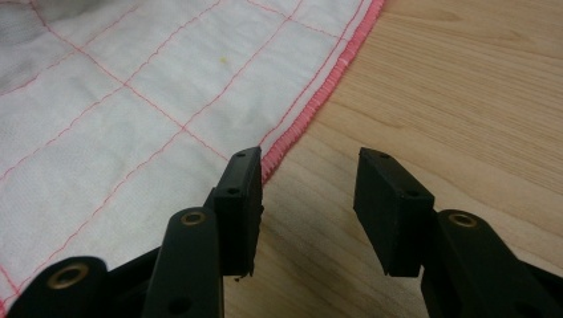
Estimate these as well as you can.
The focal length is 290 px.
From the viewpoint of this photo, the point at 57,215 is 12 cm away.
A straight line from the point at 307,45 to the point at 57,215 would be 15 cm long.
The point at 420,16 lies at roughly 17 cm from the camera.
